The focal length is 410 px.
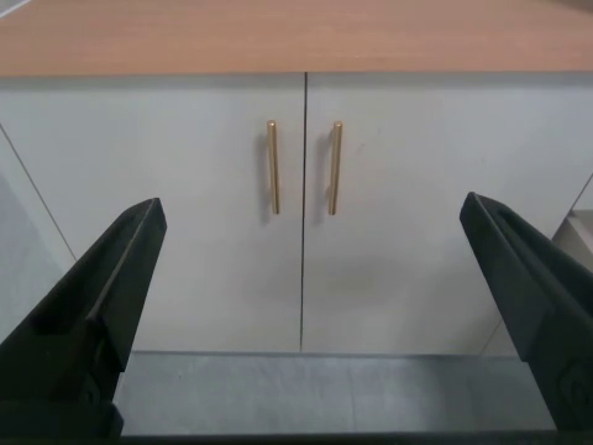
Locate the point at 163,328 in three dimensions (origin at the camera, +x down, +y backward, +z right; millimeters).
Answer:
(218, -814, -274)

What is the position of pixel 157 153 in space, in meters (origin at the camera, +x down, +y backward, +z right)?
(-0.090, -0.521, -0.182)

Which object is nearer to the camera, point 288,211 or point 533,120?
point 533,120

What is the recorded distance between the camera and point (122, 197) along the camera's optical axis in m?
0.57

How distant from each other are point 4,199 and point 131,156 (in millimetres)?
208

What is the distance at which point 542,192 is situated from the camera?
0.56 meters

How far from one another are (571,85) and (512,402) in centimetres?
74.7

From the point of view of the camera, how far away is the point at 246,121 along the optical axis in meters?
0.49

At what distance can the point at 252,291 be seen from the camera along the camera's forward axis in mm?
731

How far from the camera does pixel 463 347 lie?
0.87m

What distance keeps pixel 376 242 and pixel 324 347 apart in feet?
1.13

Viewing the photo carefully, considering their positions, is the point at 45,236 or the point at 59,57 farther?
the point at 45,236

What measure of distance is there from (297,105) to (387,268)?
0.34 m

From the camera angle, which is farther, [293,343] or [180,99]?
[293,343]

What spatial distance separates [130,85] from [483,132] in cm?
42.5

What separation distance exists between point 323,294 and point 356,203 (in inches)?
8.96

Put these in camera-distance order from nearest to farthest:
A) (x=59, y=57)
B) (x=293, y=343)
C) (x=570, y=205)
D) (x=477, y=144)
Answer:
(x=59, y=57), (x=477, y=144), (x=570, y=205), (x=293, y=343)

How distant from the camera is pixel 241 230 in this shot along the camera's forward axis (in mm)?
620

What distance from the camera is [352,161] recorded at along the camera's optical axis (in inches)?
20.84

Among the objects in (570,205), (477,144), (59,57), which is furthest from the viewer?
(570,205)

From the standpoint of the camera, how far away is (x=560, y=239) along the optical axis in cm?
63.2

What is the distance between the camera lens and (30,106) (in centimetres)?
47.6

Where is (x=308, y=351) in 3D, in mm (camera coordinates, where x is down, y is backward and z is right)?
(288, -891, 25)
